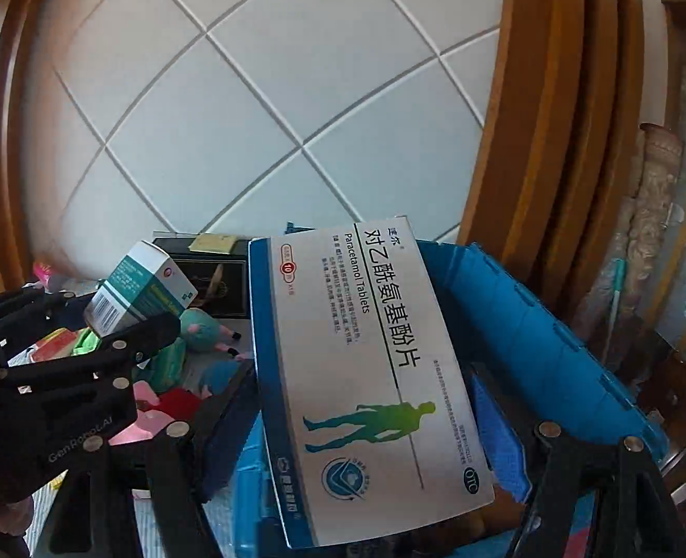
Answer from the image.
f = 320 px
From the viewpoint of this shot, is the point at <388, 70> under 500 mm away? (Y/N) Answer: N.
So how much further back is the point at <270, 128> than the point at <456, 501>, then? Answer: 631 mm.
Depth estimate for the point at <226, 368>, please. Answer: 537 mm.
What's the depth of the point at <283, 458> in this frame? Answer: 89 mm.
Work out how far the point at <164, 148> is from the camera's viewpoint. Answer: 703 mm.
